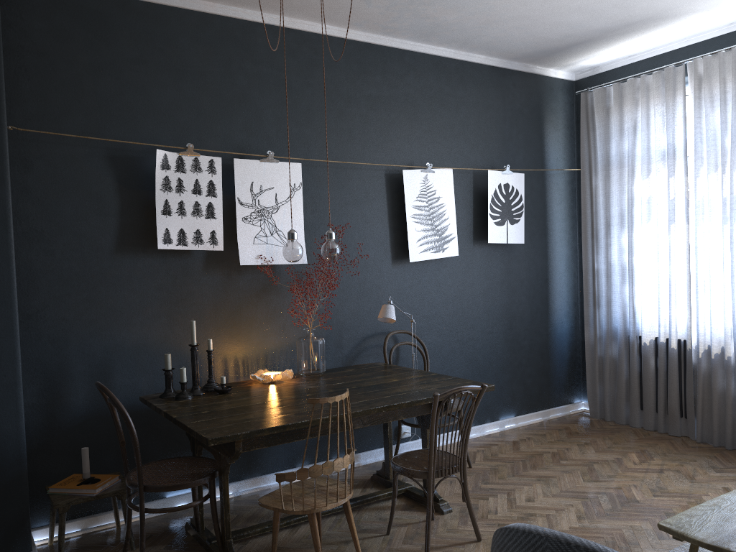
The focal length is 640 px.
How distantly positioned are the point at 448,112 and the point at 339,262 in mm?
1508

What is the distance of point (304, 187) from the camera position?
166 inches

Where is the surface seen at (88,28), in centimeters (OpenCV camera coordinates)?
(-152, -140, 347)

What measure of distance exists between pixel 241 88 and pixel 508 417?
3.29 meters

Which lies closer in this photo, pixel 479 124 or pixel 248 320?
pixel 248 320

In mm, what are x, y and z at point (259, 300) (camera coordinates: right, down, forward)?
(-691, 93, 4042)

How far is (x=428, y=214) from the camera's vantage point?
15.3ft

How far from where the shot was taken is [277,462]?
162 inches

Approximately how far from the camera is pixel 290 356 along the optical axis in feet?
13.7

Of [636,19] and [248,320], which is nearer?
[248,320]

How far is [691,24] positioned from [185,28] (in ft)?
11.3

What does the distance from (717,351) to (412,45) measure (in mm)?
3091

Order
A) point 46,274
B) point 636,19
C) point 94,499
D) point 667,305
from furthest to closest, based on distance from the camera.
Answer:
point 667,305
point 636,19
point 46,274
point 94,499

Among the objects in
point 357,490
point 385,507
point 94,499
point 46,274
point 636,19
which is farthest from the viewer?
point 636,19

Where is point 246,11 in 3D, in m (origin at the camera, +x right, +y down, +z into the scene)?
(-0.75, -1.70, 3.94)

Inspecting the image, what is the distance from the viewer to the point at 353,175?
4412mm

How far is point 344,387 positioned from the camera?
3549 mm

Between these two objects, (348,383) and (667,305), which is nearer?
(348,383)

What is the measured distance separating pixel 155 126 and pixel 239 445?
1.95 meters

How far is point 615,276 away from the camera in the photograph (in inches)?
206

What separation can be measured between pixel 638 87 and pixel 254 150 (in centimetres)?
307

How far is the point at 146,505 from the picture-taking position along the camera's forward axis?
3648mm

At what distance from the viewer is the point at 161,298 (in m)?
3.71
